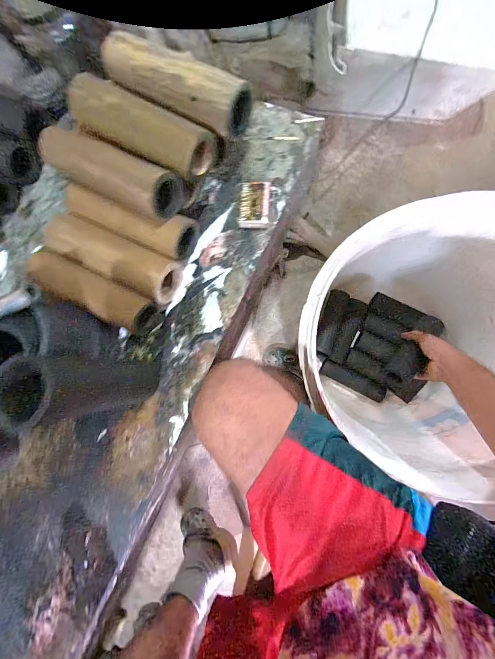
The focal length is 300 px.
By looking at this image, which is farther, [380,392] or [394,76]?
[380,392]

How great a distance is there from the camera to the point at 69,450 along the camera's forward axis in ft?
1.342

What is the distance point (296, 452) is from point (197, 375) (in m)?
0.153

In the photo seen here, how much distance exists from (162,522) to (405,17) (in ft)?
4.170

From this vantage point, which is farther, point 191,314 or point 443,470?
point 443,470

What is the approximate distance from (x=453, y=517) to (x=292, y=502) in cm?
18.6

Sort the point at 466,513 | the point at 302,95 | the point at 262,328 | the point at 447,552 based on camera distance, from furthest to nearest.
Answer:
the point at 262,328 > the point at 302,95 > the point at 466,513 > the point at 447,552

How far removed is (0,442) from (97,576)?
227mm

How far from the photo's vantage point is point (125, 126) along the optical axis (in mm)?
332

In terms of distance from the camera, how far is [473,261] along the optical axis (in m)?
0.558

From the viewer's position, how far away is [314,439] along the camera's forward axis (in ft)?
1.097

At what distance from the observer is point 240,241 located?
39.1 cm

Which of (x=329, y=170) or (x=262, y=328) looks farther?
(x=262, y=328)

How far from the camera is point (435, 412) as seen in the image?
2.082 feet

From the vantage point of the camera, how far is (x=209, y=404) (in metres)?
0.338

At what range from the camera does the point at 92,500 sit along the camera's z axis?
395 mm

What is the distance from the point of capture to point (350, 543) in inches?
12.67

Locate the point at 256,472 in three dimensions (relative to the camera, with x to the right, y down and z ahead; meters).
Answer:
(0.010, 0.157, 0.326)

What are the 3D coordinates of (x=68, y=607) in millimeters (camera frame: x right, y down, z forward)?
(-228, 354, 378)

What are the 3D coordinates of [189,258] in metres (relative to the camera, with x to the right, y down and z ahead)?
(-0.079, -0.096, 0.399)

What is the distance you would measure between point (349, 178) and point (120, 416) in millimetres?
773

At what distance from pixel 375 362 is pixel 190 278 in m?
0.595

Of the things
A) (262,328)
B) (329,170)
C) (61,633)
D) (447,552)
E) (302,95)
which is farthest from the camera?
(262,328)
